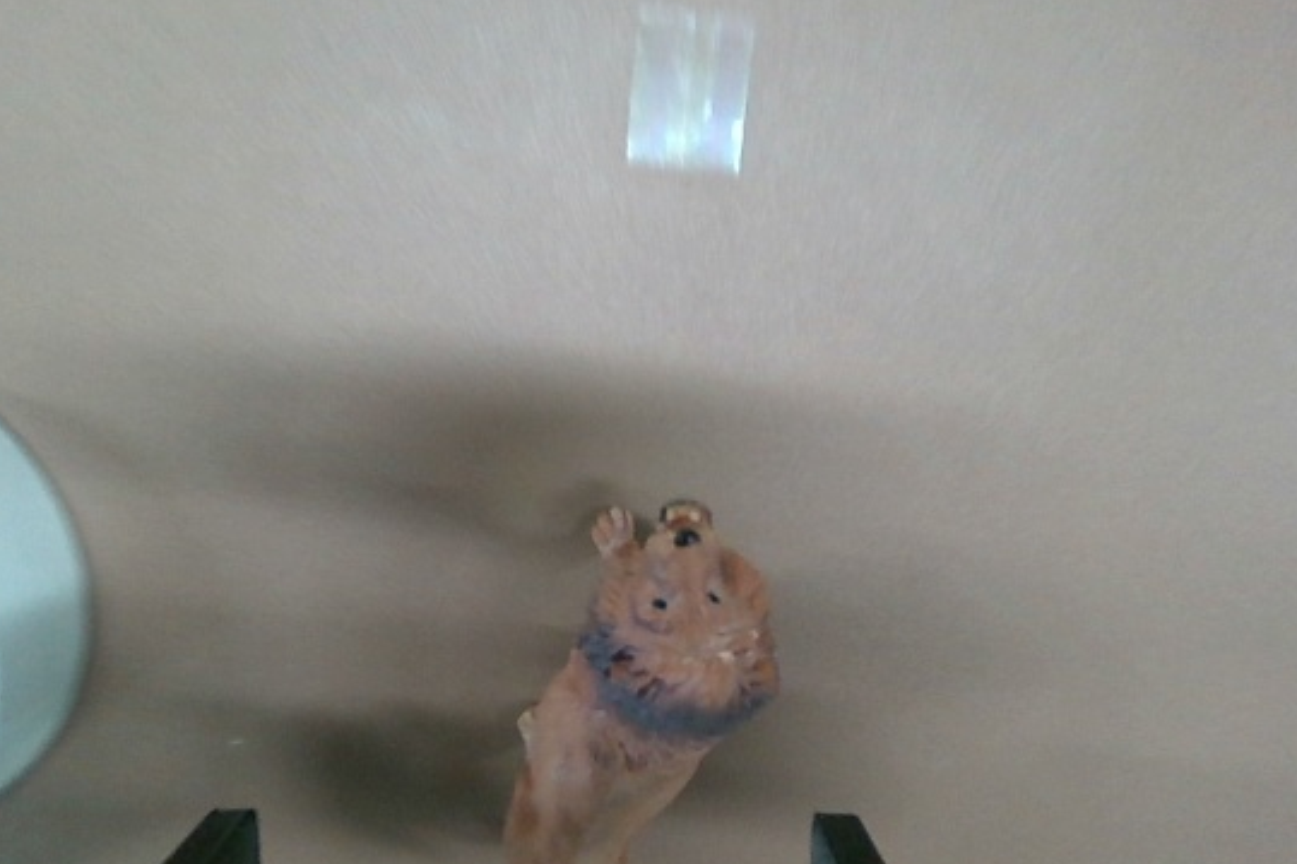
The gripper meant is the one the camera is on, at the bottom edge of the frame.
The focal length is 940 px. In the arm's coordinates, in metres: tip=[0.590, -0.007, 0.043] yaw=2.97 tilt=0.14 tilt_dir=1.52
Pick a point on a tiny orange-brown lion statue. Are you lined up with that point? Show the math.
Tiny orange-brown lion statue: pixel (672, 663)
Where the gripper would land: (539, 815)
Gap right in the image ≈ 0.022 m
Gap up in the image ≈ 0.040 m
Image right, in the arm's axes = (cos(yaw), sin(yaw)) = (cos(2.97), sin(2.97)) = (-0.985, 0.171)
Image up, in the arm's axes = (-sin(yaw), cos(yaw)) = (-0.171, -0.985)
Move = gap right · image right + gap up · image up = 0.022 · (-0.985, 0.171) + 0.040 · (-0.171, -0.985) = (-0.029, -0.036) m
Goal = tip + move = (0.590, -0.007) + (-0.029, -0.036) = (0.561, -0.043) m
Length of the move = √((-0.029)² + (-0.036)²) = 0.046 m
Lined up (within 0.02 m)? 0.046 ≥ 0.02, so no
